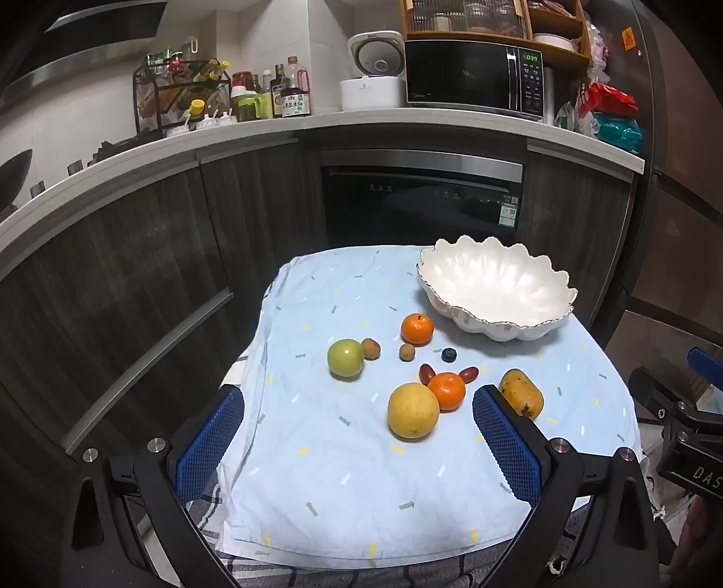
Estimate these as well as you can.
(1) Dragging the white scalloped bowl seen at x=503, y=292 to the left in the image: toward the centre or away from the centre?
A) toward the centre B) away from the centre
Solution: A) toward the centre
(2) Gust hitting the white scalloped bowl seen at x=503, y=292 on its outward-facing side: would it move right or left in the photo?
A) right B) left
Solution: B) left
